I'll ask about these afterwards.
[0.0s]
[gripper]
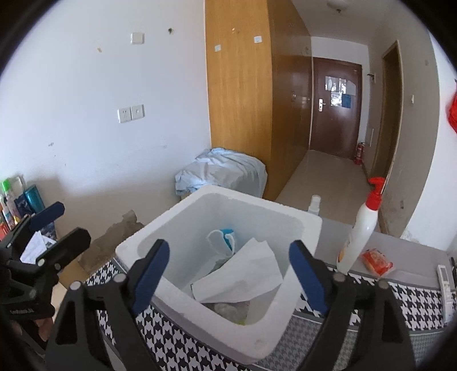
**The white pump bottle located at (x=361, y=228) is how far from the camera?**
224mm

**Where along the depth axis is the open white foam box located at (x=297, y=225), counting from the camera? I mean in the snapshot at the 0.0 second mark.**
197mm

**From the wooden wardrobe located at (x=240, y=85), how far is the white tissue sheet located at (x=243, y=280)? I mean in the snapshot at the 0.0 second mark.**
1368mm

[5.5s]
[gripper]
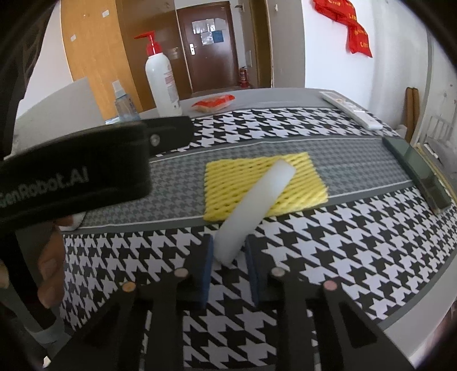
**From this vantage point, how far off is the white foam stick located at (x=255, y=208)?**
131mm

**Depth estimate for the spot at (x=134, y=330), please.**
46mm

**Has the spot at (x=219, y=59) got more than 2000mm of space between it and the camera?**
yes

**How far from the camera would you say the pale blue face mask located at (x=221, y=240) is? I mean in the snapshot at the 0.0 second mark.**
250mm

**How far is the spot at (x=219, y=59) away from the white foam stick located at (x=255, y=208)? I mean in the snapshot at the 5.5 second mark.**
3764mm

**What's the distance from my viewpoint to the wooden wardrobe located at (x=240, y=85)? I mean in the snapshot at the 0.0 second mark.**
1177mm

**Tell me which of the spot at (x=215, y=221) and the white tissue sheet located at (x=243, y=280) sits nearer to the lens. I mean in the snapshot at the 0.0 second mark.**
the white tissue sheet located at (x=243, y=280)

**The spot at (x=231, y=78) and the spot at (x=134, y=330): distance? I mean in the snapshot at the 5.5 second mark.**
3900mm

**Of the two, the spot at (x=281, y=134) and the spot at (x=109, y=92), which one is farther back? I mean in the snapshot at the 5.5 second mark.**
the spot at (x=109, y=92)

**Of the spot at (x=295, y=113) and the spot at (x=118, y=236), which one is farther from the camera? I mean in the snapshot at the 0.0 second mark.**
the spot at (x=295, y=113)

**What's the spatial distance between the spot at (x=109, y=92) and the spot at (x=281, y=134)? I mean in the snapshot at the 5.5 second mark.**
1484mm

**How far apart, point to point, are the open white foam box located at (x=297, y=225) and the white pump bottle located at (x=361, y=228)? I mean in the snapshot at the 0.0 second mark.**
141mm

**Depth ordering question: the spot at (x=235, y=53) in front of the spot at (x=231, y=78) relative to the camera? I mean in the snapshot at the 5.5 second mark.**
yes

